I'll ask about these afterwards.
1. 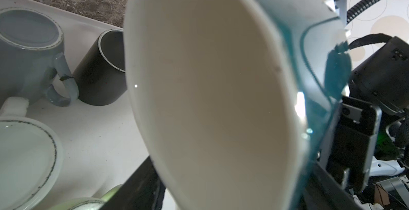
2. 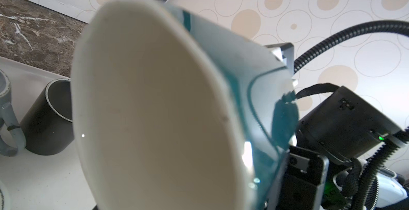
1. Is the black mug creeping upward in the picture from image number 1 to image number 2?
no
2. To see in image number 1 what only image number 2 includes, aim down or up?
up
